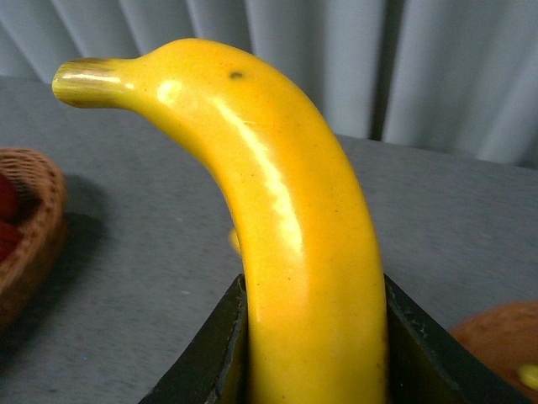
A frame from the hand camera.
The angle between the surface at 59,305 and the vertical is 90°.
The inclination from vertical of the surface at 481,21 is 3°.
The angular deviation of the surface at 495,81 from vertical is 0°.
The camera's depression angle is 48°.
